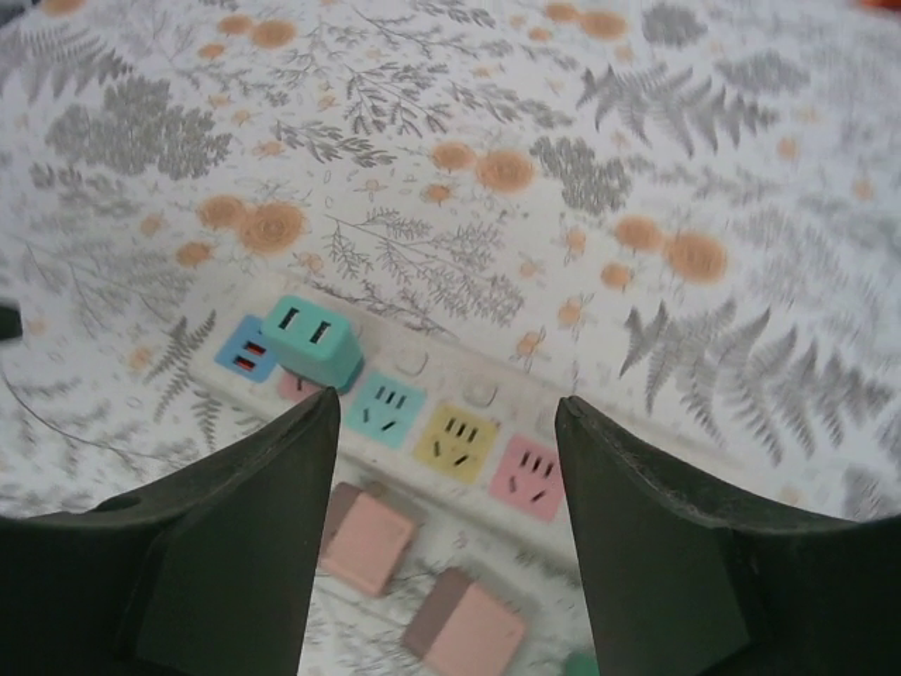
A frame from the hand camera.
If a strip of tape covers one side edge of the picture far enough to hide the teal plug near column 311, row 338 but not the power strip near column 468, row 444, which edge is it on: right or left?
left

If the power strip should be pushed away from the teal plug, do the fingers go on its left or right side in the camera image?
left

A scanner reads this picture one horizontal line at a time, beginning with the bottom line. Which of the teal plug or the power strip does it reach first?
the power strip

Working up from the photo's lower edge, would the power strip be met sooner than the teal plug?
yes

